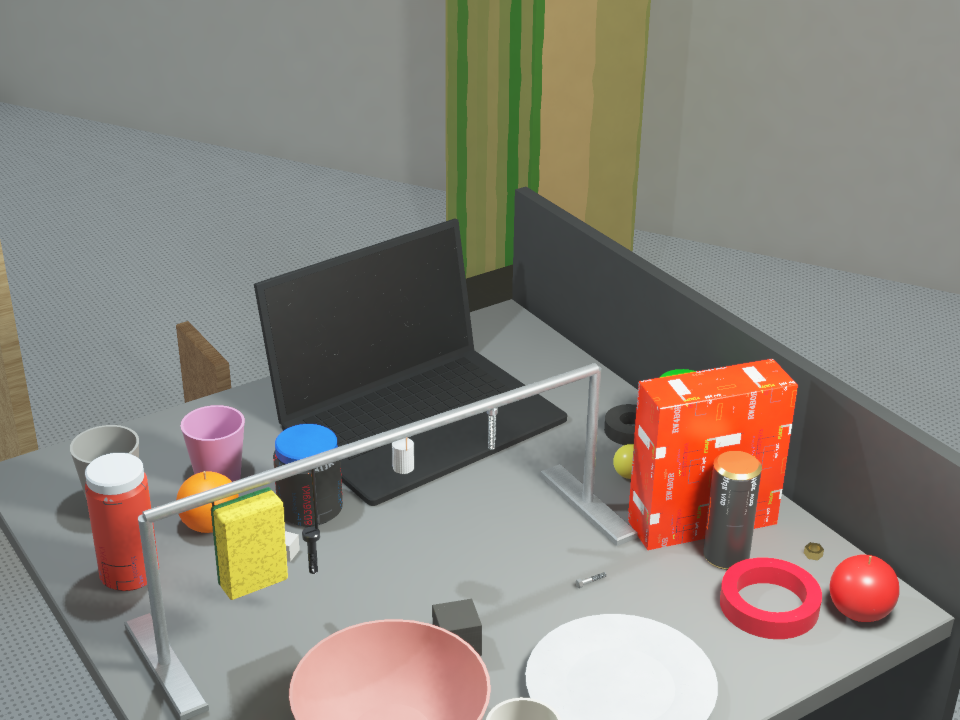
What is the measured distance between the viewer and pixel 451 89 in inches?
148.49

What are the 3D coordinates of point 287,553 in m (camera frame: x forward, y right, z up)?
(1.647, -0.220, -0.221)

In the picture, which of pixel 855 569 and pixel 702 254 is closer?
pixel 855 569

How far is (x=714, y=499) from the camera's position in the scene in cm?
160.8

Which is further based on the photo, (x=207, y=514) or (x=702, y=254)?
(x=702, y=254)

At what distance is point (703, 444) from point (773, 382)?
4.14 inches

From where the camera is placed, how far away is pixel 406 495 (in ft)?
5.778

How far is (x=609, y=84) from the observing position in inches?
140.91

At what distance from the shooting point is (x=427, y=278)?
1956mm

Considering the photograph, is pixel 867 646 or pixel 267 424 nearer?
pixel 867 646

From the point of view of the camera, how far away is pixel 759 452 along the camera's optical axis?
1.650 m

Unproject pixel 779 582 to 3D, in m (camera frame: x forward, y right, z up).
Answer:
(1.621, 0.337, -0.250)

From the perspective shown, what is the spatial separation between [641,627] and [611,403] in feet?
1.499

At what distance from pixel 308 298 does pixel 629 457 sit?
0.456m

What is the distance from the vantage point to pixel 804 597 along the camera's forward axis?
1.591 metres

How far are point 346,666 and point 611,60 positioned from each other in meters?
2.380

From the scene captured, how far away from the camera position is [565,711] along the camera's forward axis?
1.441m
